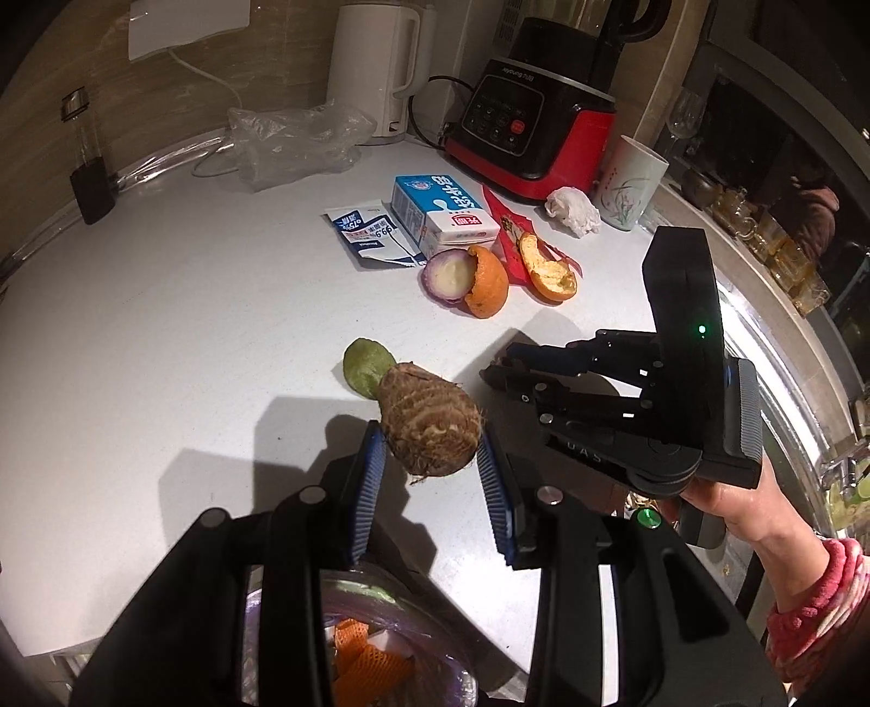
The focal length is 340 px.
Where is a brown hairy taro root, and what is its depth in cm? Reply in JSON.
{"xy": [430, 421], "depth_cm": 11.0}
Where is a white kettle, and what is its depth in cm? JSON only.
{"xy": [370, 79], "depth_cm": 37.0}
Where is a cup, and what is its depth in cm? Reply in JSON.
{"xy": [632, 175], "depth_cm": 36.6}
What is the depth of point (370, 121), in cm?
36.3
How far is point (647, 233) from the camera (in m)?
0.47
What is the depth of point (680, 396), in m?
0.11
